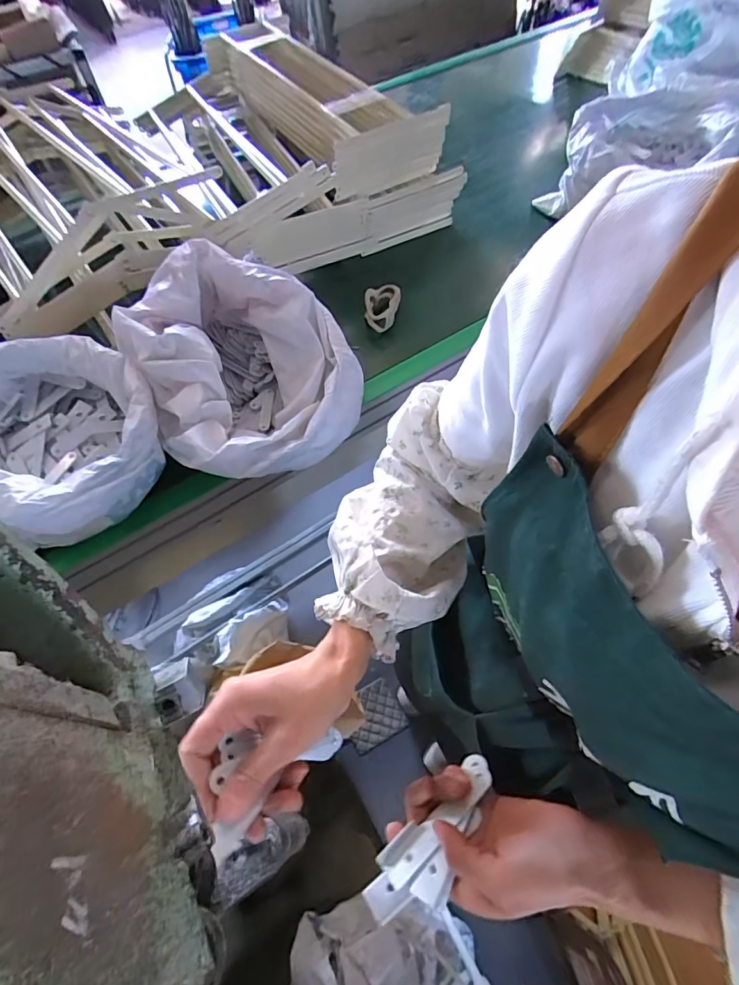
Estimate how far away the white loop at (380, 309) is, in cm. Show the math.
Opposite edges: (382, 285), (382, 334)
Real span ≈ 9.2 cm
Apparent span = 334 − 285 = 49 px
Focal length ≈ 470 px
Depth = focal length × real span ÷ apparent span = 470 × 9.2 ÷ 49 = 88.2 cm
